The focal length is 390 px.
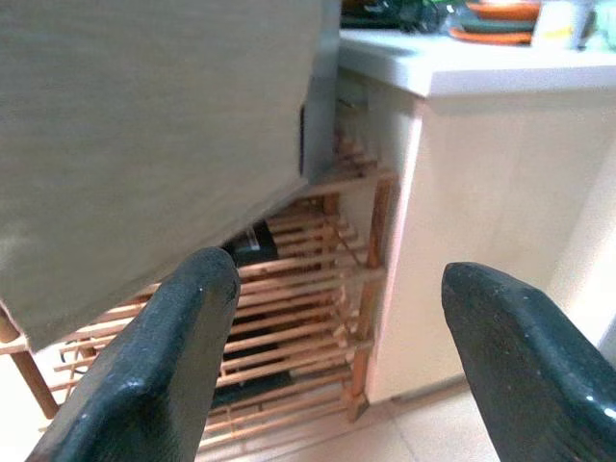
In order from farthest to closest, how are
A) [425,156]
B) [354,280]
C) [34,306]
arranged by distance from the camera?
[354,280] → [425,156] → [34,306]

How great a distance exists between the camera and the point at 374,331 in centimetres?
80.0

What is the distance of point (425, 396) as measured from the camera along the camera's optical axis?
3.000ft

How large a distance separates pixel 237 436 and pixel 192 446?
0.88 meters

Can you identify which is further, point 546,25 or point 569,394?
point 546,25

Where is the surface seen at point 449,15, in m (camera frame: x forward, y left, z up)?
(0.976, -0.342, 0.537)

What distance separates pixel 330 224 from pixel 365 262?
10.5 cm

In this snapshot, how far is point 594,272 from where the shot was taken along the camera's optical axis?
2.791 feet

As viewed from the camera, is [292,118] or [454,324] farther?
[292,118]

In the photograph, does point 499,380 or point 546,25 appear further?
point 546,25

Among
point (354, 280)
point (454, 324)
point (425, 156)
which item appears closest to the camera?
point (454, 324)

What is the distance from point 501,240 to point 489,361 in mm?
678

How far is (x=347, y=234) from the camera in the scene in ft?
2.57

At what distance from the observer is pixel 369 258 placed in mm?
728

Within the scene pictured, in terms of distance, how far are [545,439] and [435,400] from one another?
0.95 m

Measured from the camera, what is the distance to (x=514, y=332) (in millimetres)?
69

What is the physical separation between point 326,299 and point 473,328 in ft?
2.56

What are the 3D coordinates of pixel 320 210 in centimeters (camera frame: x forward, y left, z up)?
(81.4, -1.8, 4.1)

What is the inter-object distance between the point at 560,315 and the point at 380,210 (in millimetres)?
601

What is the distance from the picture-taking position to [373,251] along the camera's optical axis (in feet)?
2.34

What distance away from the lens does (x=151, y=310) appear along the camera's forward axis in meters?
0.07

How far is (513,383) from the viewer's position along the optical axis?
6.9 cm

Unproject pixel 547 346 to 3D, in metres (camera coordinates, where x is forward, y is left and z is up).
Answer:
(0.063, -0.038, -0.019)
